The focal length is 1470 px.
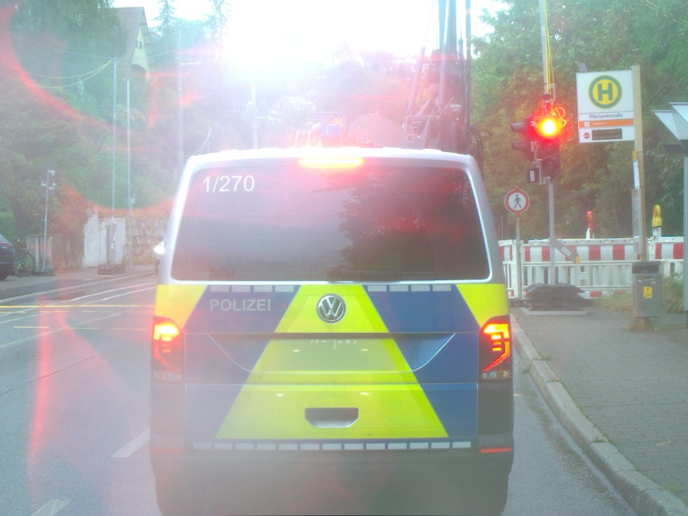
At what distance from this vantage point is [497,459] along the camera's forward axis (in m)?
7.01

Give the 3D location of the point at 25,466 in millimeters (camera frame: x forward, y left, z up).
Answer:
(9676, 2095, -1361)

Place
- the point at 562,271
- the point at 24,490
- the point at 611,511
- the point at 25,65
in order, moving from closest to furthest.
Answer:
the point at 611,511, the point at 24,490, the point at 562,271, the point at 25,65

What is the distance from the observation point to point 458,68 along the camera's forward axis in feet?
187

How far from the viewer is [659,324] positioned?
62.2 feet

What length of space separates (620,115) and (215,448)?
13.1 meters

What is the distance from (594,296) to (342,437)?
17497 millimetres

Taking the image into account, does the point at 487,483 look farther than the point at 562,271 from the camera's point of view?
No

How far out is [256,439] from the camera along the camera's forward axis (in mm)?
7012

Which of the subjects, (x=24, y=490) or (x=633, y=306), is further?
(x=633, y=306)

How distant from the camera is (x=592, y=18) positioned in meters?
32.5

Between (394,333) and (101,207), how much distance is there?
40268 millimetres

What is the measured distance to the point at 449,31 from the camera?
188ft

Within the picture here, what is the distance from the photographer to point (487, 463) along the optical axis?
6999mm

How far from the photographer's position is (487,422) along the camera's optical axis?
7039mm

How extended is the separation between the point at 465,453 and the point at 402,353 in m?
0.56

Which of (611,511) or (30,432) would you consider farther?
(30,432)

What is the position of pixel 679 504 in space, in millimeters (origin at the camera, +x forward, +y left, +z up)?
(7717, -1753, -1280)

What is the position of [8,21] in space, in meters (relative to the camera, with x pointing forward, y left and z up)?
(48.64, 11.09, 7.76)

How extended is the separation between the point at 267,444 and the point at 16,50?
4308cm

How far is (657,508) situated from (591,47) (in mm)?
26903

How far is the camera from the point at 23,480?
897 centimetres

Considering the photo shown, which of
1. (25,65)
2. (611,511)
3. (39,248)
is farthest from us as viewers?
(25,65)
